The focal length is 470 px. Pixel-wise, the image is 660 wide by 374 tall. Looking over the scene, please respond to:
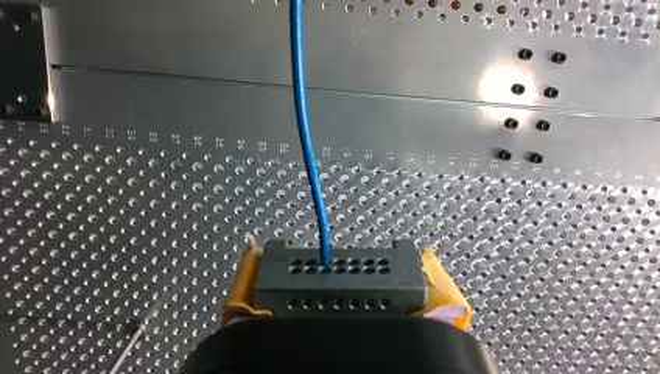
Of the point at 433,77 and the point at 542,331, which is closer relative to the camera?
the point at 433,77

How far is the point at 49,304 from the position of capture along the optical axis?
0.484 m

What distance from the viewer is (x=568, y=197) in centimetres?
45.6

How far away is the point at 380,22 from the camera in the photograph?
0.405 metres

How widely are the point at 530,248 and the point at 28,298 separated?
512mm

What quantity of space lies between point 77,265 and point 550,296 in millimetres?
483

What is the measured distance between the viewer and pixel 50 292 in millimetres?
480

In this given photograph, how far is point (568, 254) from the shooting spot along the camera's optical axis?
0.474 meters

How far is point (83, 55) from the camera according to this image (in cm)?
41.0

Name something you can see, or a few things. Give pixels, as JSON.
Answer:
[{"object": "connector", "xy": [340, 270]}]

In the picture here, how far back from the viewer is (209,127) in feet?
1.413

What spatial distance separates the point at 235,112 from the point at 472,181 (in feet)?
0.760

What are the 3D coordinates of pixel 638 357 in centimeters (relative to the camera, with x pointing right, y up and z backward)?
(33.6, -17.2, -51.4)

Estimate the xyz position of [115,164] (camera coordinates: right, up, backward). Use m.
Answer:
(-0.202, 0.033, -0.440)

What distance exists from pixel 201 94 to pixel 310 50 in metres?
0.105

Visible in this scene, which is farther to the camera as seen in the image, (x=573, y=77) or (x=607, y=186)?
(x=607, y=186)

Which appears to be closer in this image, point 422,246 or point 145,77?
point 145,77

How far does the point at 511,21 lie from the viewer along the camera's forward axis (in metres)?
0.406
